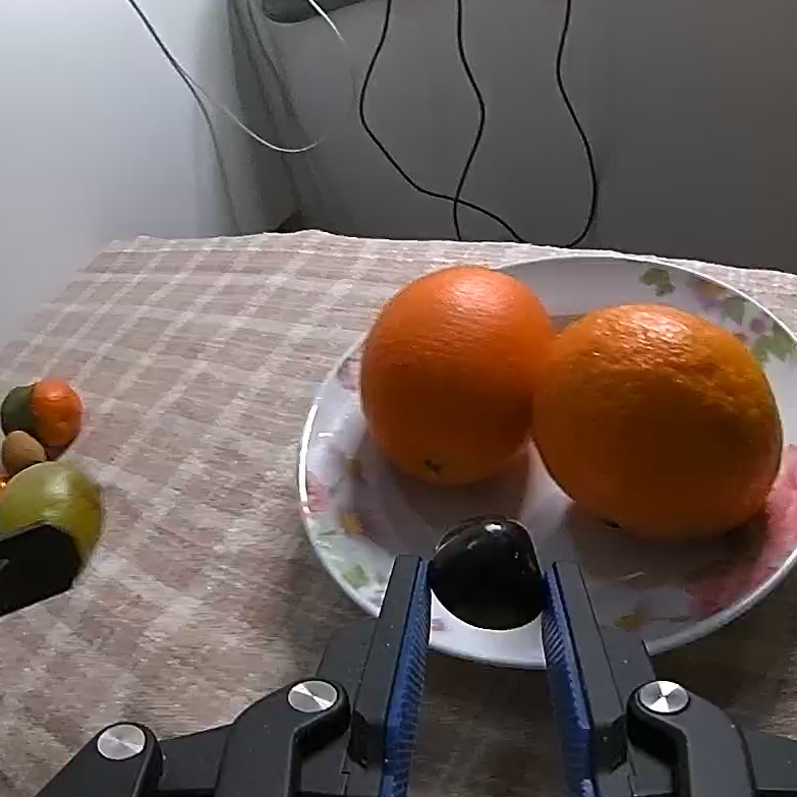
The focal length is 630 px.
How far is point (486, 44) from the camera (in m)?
0.503
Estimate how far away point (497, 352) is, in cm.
18.5
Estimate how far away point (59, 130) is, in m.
0.427
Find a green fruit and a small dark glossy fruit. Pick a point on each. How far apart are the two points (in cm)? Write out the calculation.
Green fruit: at (51, 503), depth ~ 13.4 cm
Small dark glossy fruit: at (486, 570), depth ~ 11.8 cm
Offset in the image plane ~ 11.2 cm
Depth offset = 13.4 - 11.8 = 1.6 cm
Straight-line distance = sqrt(offset in the image plane**2 + depth offset**2) = sqrt(11.2**2 + 1.6**2) = 11.3 cm
